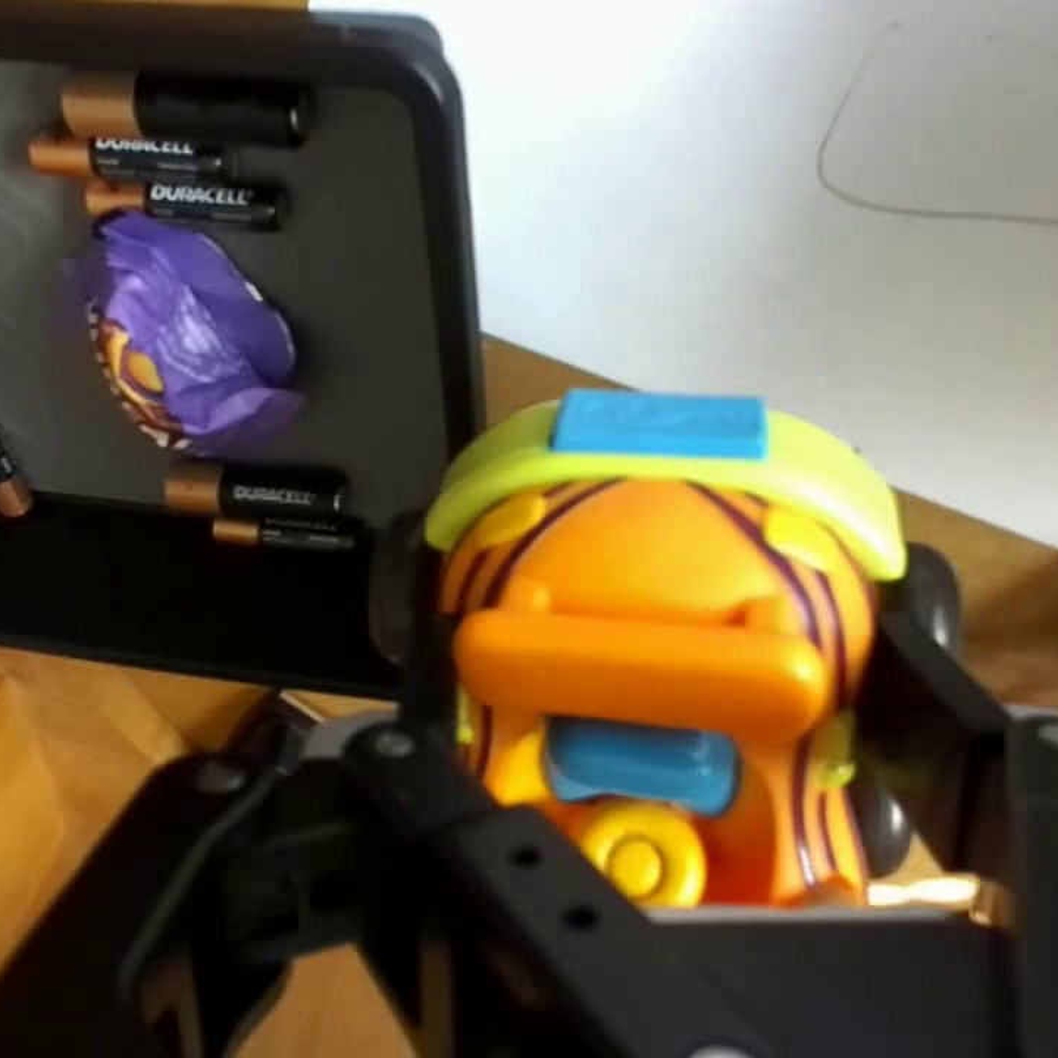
(1) Which image half, right or left, should the arm drop a lid in so it shares a side with the purple wrapper at <191, 340>?
Solution: Left.
(2) Suppose the right side of the image were blacked out. Would the part of the black box at <100, 578> be hidden?
Solution: No.
(3) Laying a cloth over one half of the frame, left or right, which half leaves the purple wrapper at <191, 340> covered?
Solution: Left.
